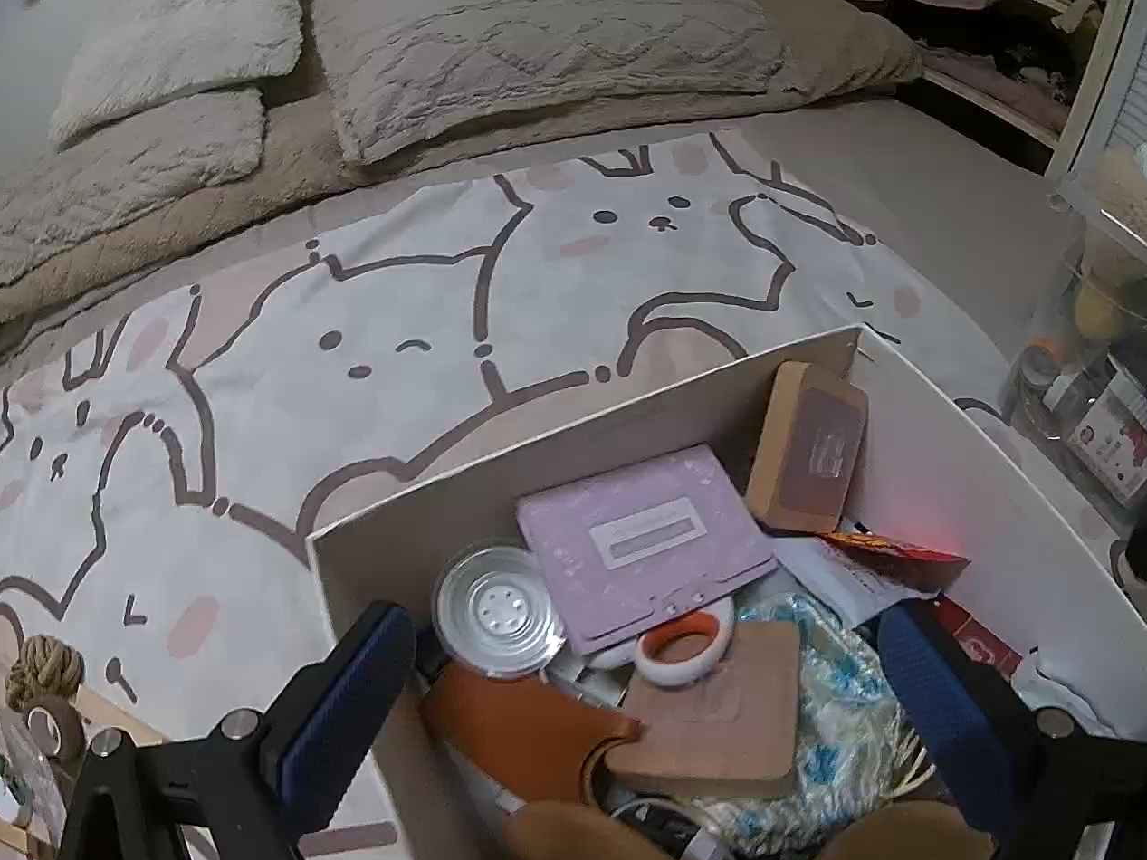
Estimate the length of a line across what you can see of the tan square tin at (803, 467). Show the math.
Real size ≈ 7.7 cm
Edge pixels: (786, 532), (829, 371)
Size in the image = √((829 - 786)² + (532 - 371)²) = 167 px
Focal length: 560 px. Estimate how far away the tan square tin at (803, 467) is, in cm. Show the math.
Distance from the camera = focal length · real size / size in the image = 560 · 7.7 / 167 = 25.8 cm
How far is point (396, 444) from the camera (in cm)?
32.5
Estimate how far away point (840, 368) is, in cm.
26.8
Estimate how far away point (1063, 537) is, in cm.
18.4
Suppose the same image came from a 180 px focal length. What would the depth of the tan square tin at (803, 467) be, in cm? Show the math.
Distance from the camera = focal length · real size / size in the image = 180 · 7.7 / 167 = 8.3 cm
